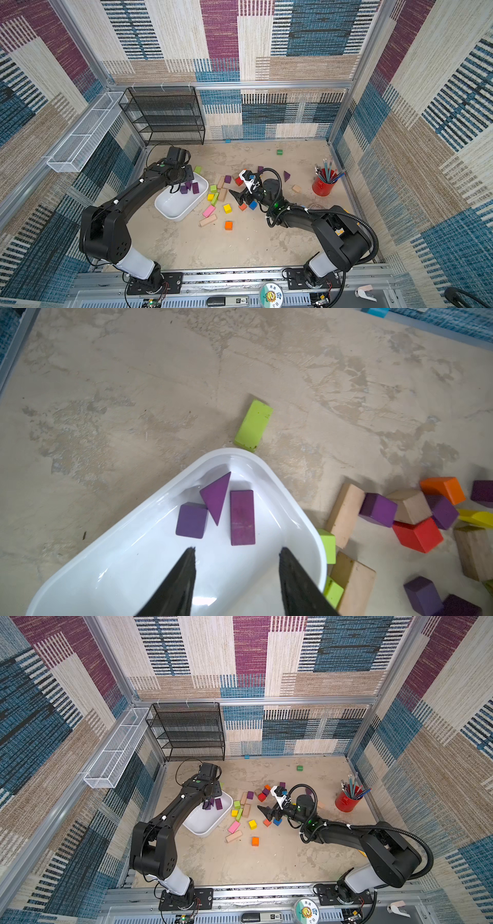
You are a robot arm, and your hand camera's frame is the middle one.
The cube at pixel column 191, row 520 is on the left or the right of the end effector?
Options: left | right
left
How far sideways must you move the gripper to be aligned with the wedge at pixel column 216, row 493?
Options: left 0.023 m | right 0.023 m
left 0.023 m
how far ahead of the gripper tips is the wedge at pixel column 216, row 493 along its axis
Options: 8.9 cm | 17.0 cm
8.9 cm
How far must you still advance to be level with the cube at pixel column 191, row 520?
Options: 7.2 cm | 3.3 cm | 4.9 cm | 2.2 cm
7.2 cm
